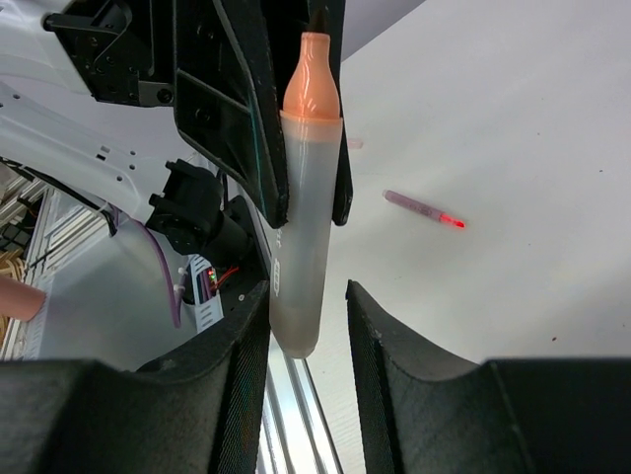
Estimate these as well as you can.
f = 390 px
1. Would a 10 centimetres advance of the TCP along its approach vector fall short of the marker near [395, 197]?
yes
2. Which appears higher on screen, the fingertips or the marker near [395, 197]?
The marker near [395, 197] is higher in the image.
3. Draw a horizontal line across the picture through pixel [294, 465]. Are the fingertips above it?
Yes.
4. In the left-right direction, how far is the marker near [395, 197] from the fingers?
It comes to 9.9 centimetres right.
